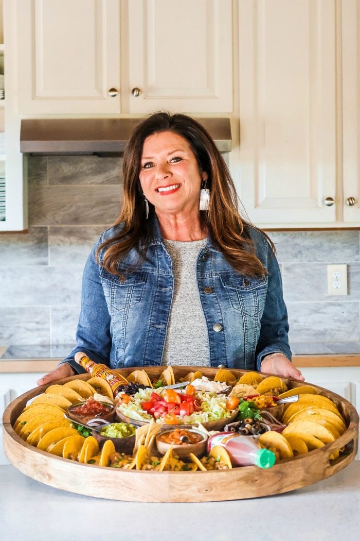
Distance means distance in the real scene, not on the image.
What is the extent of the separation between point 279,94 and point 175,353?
1346 mm

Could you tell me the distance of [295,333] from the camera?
2934 millimetres

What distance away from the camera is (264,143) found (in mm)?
2518

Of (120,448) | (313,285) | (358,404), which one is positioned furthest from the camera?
(313,285)

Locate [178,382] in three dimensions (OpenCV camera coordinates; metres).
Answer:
(0.00, 0.28, 1.48)

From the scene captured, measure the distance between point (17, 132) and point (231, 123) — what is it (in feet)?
2.91

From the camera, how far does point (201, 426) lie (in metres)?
1.04

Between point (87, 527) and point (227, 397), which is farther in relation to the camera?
point (227, 397)

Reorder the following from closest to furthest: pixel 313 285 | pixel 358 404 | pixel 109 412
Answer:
1. pixel 109 412
2. pixel 358 404
3. pixel 313 285

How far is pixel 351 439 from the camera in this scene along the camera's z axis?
101 cm

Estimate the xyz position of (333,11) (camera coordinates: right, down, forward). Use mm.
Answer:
(643, -1086, 2525)

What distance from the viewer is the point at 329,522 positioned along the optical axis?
2.74 ft

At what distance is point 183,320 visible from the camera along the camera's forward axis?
1.69m

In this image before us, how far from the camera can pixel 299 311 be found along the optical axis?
294cm

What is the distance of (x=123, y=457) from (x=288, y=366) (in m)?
0.66

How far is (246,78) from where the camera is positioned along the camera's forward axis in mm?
2514

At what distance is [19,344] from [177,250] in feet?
4.64

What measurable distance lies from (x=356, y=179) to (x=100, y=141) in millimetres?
1083

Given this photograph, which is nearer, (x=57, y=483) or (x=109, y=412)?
(x=57, y=483)

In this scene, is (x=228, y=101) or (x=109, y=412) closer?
(x=109, y=412)

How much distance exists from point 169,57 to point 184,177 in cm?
98

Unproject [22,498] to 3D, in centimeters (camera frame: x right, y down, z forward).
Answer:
(-24, 35, 93)

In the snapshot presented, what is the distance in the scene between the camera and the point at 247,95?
2.51 metres
